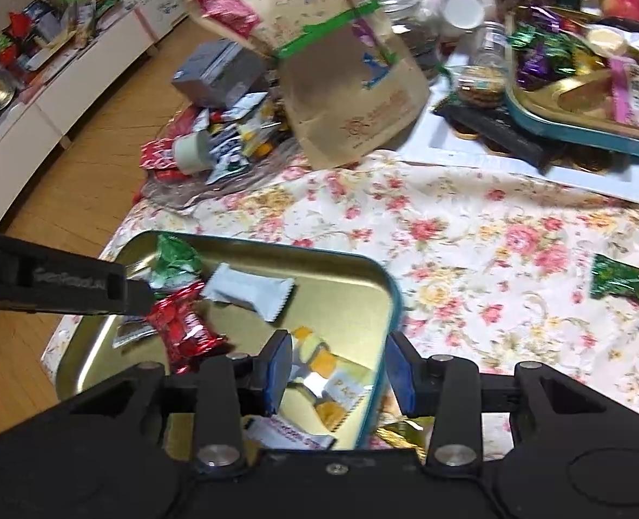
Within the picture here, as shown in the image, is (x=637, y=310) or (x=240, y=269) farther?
(x=240, y=269)

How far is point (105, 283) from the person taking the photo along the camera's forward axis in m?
0.13

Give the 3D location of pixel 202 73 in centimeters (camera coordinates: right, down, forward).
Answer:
(-13.5, -21.0, 41.2)

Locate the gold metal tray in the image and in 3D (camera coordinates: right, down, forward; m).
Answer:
(373, 289), at (0.041, 0.023, 0.306)

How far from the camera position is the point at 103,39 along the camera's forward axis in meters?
1.55

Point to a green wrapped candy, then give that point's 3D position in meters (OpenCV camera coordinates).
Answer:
[625,281], at (0.211, 0.018, 0.221)

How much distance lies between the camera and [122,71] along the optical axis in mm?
1711

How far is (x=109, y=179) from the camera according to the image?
1.23 metres

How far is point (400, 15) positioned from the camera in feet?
1.19

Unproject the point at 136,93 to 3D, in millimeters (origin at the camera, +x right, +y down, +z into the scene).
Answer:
(-838, -736, 1587)

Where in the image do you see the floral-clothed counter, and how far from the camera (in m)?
[492,232], 0.297 m

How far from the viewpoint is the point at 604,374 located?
0.21m

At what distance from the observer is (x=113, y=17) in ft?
5.20

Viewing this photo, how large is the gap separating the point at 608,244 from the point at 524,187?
0.08 m

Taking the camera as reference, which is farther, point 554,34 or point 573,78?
point 554,34

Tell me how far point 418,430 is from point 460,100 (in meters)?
0.29

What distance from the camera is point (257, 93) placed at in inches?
17.73

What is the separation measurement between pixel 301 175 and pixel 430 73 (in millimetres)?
189

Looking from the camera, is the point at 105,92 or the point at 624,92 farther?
the point at 105,92

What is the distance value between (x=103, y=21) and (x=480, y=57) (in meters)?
1.99
